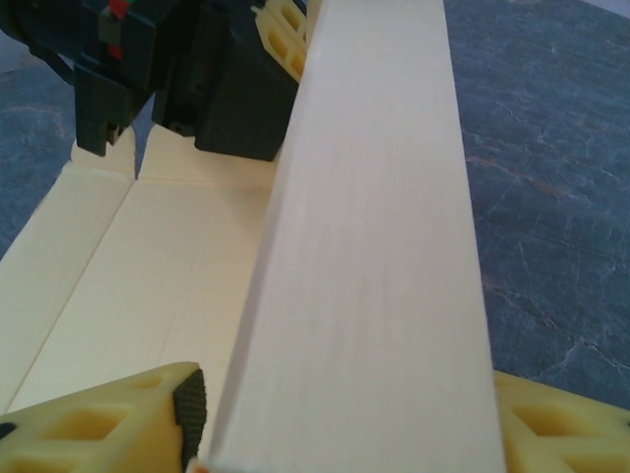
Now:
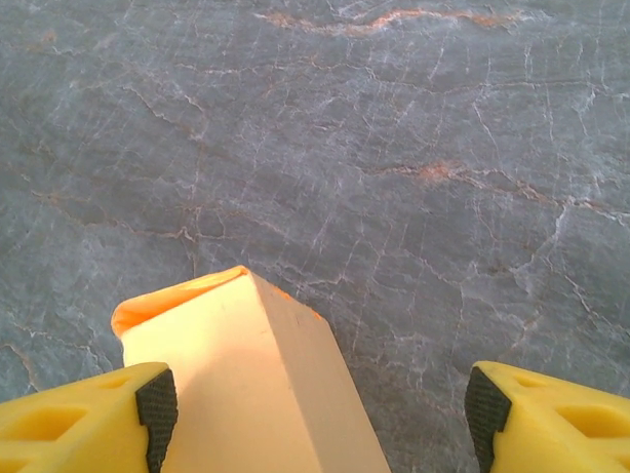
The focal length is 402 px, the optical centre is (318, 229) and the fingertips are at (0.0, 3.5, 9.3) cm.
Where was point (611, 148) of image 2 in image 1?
[620, 311]
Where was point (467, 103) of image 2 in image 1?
[514, 239]
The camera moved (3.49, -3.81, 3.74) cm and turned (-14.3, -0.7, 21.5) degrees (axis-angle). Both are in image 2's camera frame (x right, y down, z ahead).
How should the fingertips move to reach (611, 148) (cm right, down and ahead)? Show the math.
Same point in image 1: (620, 311)
Lens distortion: small
Corrected for the turn = (620, 311) rotated by (14.3, 0.7, -21.5) degrees = (623, 92)
Parallax in y = 92 - 148 = -56 px
Pixels from centre = 92 - 229 = -137 px
Depth = (focal length * move down - pixels from centre * move ahead) / parallax = (402 * (-3.81) - (-137) * 3.74) / (-56) = (-1531.62 - (-512.38)) / (-56) = -1019.24 / (-56) = 18.2 cm
Right of the camera = (x - centre x) * depth / focal length = (611 - 318) * 18.2 / 402 = 13.3 cm
Down from the camera = (y - centre y) * depth / focal length = (148 - 229) * 18.2 / 402 = -3.7 cm
From the fingertips = (right, down, depth) - fingertips = (13.3, -3.7, 18.2) - (0.0, 3.5, 9.3) = (13.3, -7.2, 8.9) cm
If I closed now, would that point be between the fingertips? no
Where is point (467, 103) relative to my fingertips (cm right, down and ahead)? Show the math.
Same point in image 1: (514, 239)
Lens distortion: small
Corrected for the turn = (514, 239) rotated by (14.3, 0.7, -21.5) degrees = (500, 60)
Parallax in y = 60 - 103 = -43 px
Pixels from centre = 60 - 229 = -169 px
Depth = (focal length * move down - pixels from centre * move ahead) / parallax = (402 * (-3.81) - (-169) * 3.74) / (-43) = (-1531.62 - (-632.06)) / (-43) = -899.56 / (-43) = 20.9 cm
Right of the camera = (x - centre x) * depth / focal length = (467 - 318) * 20.9 / 402 = 7.7 cm
Down from the camera = (y - centre y) * depth / focal length = (103 - 229) * 20.9 / 402 = -6.6 cm
From the fingertips = (right, down, depth) - fingertips = (7.7, -6.6, 20.9) - (0.0, 3.5, 9.3) = (7.7, -10.1, 11.6) cm
If I closed now, would that point be between the fingertips? no
